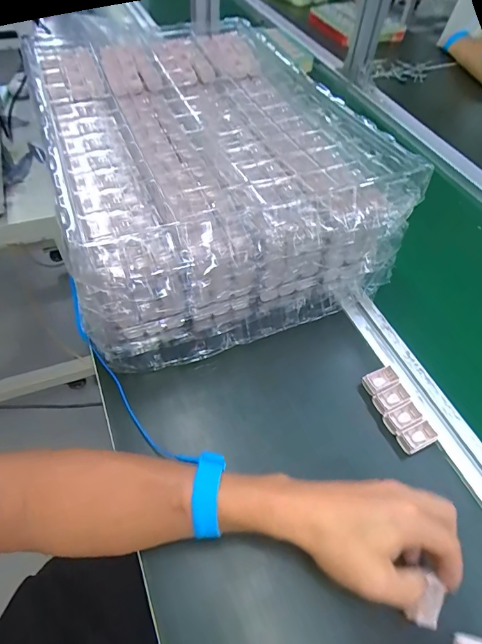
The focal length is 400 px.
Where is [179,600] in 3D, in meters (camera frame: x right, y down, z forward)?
(-0.048, 0.218, 0.314)

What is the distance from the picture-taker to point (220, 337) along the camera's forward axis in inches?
17.53

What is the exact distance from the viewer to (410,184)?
16.11 inches

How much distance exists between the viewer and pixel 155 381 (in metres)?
0.44

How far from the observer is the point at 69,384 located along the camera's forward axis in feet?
3.74

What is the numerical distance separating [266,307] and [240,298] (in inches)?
1.56

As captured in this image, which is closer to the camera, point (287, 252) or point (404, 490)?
point (404, 490)

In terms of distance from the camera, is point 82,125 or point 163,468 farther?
point 82,125

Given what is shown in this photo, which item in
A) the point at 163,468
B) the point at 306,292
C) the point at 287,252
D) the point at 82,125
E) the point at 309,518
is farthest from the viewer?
the point at 82,125

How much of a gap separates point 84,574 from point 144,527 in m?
0.17

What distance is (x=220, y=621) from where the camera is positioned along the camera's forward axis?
1.031 feet

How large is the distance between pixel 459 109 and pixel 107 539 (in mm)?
1283

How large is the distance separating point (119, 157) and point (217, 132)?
0.418 feet

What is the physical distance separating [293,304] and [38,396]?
3.070 feet

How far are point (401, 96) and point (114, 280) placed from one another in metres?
0.91

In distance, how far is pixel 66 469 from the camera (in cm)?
30.4

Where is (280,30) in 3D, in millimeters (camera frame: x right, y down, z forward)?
(98, -715, 997)

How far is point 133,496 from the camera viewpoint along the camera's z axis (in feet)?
0.98

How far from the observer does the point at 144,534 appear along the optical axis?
1.010ft

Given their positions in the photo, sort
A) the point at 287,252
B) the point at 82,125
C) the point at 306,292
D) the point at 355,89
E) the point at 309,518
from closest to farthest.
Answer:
the point at 309,518 < the point at 287,252 < the point at 306,292 < the point at 82,125 < the point at 355,89

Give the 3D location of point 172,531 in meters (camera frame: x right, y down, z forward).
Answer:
(-0.053, 0.162, 0.310)

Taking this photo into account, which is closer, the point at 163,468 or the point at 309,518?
the point at 309,518

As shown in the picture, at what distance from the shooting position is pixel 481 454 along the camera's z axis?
15.48 inches
